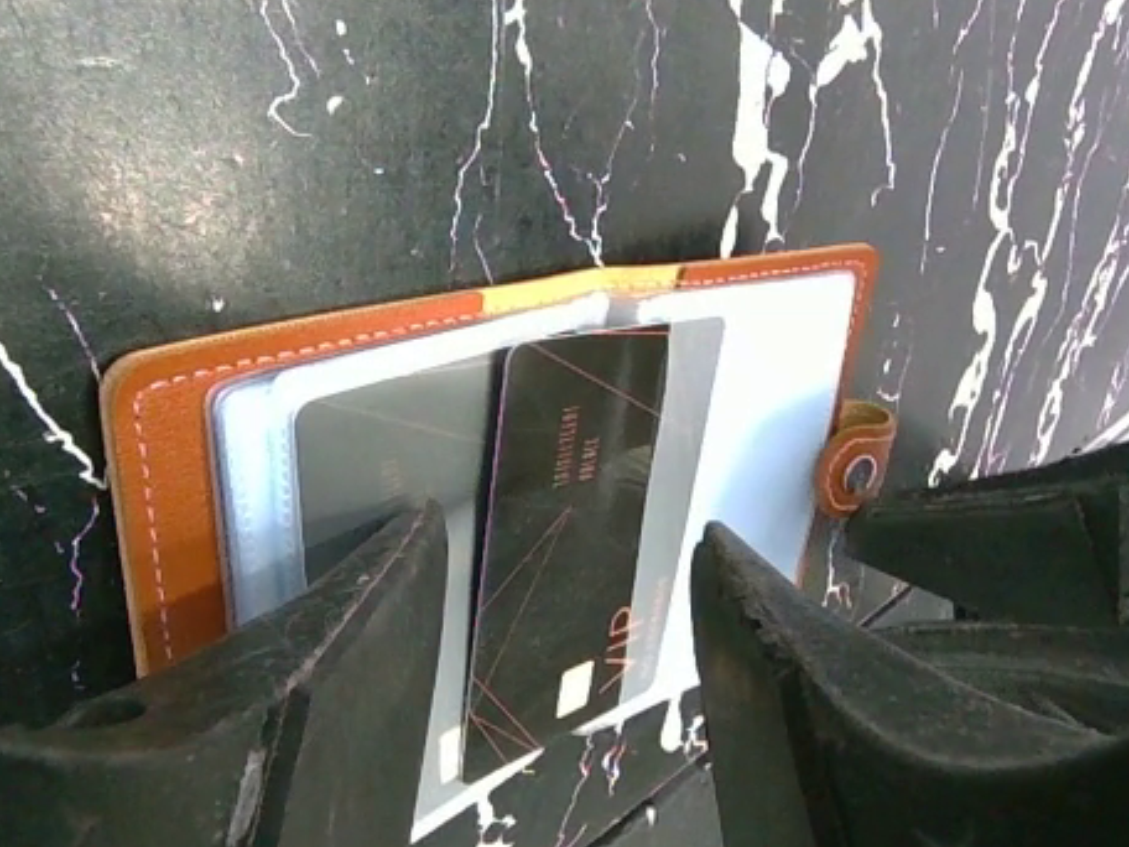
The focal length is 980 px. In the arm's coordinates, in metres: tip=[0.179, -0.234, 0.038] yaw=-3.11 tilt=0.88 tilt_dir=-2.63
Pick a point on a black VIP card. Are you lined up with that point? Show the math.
Black VIP card: pixel (583, 395)
Where the gripper would land if it went straight down: (501, 503)
Gap right in the picture ≈ 0.018 m
Gap up in the picture ≈ 0.013 m
Picture right, in the arm's axes = (cos(yaw), sin(yaw)) = (cos(-3.11), sin(-3.11)) = (-1.000, -0.032)
Picture up, in the arm's axes = (-sin(yaw), cos(yaw)) = (0.032, -1.000)
Move = gap right * picture right + gap up * picture up = 0.018 * (-1.000, -0.032) + 0.013 * (0.032, -1.000) = (-0.018, -0.014) m
Goal = tip + move = (0.179, -0.234) + (-0.018, -0.014) = (0.161, -0.248) m
Distance to move = sqrt((-0.018)^2 + (-0.014)^2) = 0.023 m
Lined up (within 0.02 m)? 0.023 >= 0.02, so no
